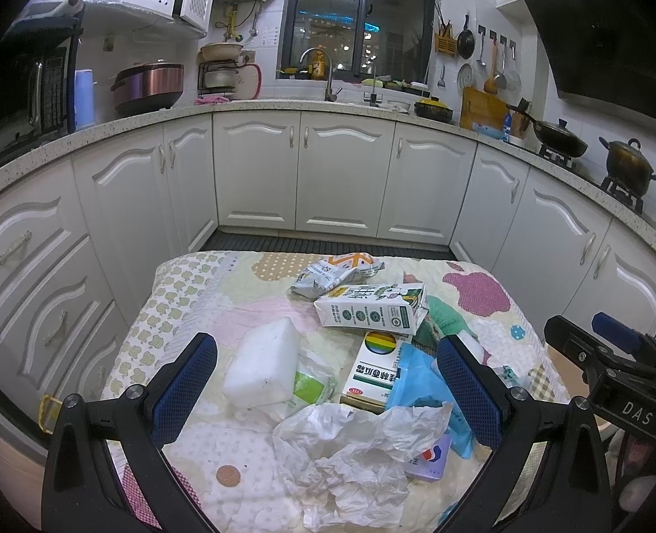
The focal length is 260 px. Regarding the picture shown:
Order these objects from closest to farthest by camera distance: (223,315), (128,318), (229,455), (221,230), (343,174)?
(229,455) → (223,315) → (128,318) → (343,174) → (221,230)

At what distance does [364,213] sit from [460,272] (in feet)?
3.326

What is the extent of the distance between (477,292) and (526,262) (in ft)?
2.131

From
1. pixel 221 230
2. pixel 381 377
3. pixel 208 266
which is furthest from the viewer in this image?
pixel 221 230

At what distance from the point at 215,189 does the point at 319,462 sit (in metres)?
1.426

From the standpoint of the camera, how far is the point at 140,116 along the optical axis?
546 mm

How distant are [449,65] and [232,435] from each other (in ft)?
6.885

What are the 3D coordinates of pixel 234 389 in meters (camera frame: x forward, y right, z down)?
(0.190, -0.077, 0.101)

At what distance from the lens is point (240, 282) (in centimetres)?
36.8

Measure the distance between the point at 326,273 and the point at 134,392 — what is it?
293mm

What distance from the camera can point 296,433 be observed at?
0.174m

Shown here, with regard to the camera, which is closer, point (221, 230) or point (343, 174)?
point (343, 174)

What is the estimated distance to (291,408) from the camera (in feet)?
0.666

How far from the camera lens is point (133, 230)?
0.661 meters

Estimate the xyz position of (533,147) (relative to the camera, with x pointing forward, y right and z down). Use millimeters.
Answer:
(1028, 1156, -665)

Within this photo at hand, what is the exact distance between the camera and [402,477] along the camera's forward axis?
13.2cm

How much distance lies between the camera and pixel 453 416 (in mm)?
190

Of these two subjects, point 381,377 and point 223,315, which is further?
point 223,315

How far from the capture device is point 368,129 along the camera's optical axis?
113.5cm

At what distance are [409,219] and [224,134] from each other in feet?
3.589

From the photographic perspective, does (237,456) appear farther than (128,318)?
No

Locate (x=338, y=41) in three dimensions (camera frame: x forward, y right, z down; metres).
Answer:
(1.350, 0.072, -1.577)

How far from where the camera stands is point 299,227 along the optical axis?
1447 mm
